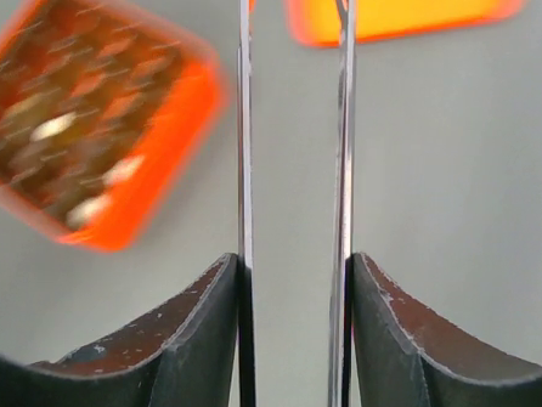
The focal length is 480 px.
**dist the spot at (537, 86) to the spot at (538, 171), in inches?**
3.0 in

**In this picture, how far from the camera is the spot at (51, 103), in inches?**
17.1 in

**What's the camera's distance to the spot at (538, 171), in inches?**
14.2 in

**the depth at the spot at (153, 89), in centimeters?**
43.4 cm

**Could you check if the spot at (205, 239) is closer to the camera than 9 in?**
no

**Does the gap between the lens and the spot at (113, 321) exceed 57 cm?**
no

